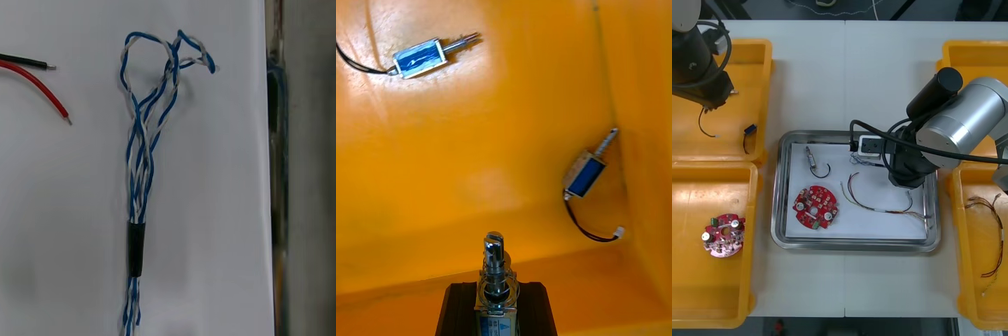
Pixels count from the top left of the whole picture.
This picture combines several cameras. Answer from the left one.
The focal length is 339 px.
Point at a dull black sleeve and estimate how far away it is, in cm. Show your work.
Location: (137, 248)
Edge pixels: (133, 277), (136, 224)
Apparent size = sqrt((136 - 133)**2 + (277 - 224)**2) = 53 px
Real size ~ 2.0 cm
Distance from the camera = focal length * real size / apparent size = 339 * 2.0 / 53 = 12.8 cm
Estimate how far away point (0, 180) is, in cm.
11.4
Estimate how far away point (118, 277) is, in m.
0.122
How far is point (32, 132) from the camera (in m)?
0.112
